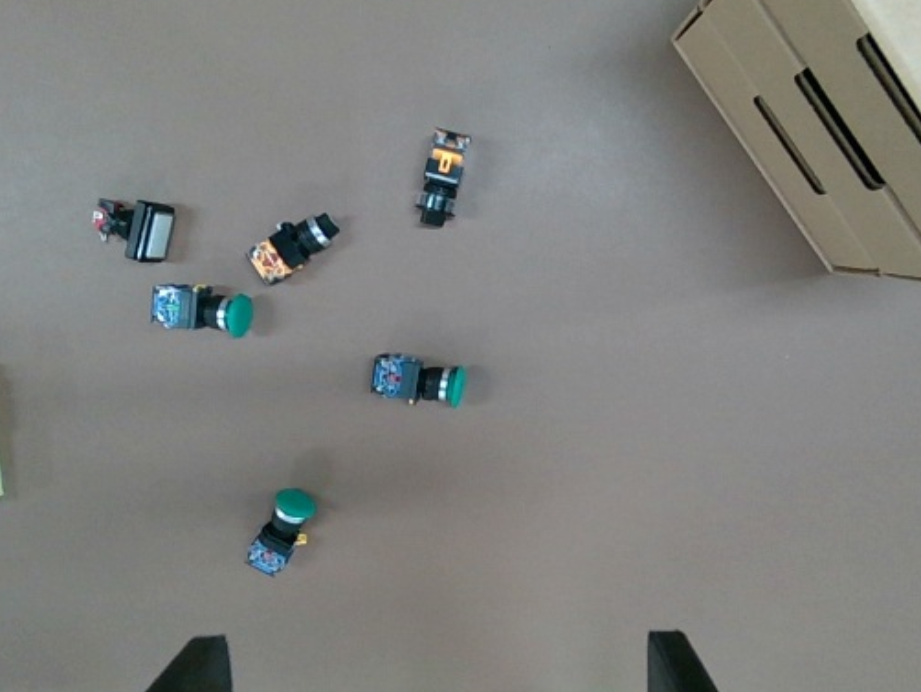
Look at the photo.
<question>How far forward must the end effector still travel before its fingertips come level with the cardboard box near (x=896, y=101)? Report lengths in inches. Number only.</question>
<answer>8.9</answer>
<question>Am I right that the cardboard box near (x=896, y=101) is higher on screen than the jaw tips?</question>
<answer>yes</answer>
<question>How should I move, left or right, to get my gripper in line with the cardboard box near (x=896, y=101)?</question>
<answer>right</answer>
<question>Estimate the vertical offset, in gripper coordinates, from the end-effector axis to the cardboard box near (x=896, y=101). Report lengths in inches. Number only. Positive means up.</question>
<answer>7.3</answer>
